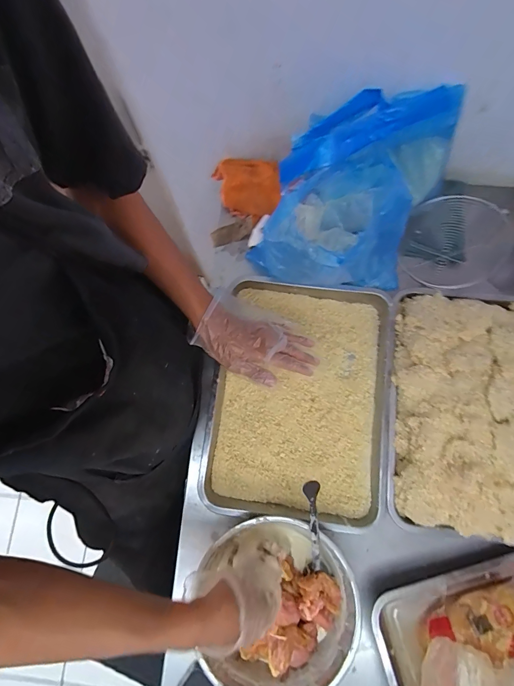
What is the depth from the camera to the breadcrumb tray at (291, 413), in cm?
55.4
